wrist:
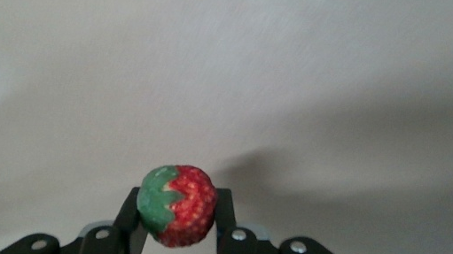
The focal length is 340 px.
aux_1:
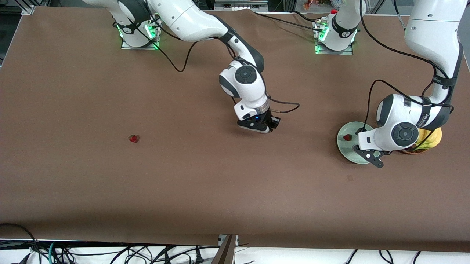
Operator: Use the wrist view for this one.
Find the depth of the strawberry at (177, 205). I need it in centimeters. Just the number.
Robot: 13.2
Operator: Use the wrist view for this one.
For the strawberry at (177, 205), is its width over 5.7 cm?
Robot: No
